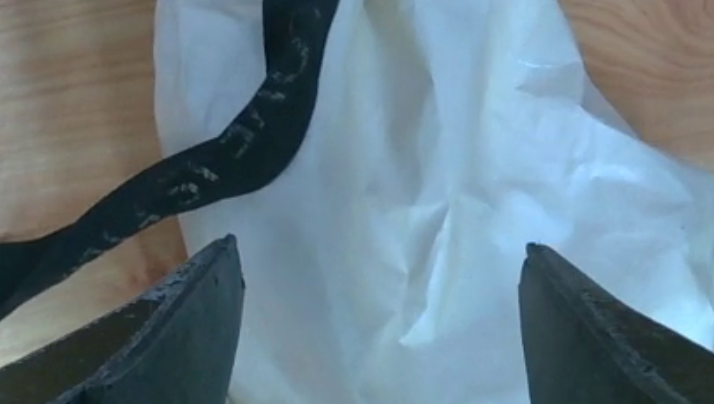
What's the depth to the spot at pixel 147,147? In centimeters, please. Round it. 21 cm
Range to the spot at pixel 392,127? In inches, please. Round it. 7 in
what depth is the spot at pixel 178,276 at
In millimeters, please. 121 mm
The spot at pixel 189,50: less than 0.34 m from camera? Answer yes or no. yes
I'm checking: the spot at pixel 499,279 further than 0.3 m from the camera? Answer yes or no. no
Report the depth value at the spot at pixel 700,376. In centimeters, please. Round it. 8 cm
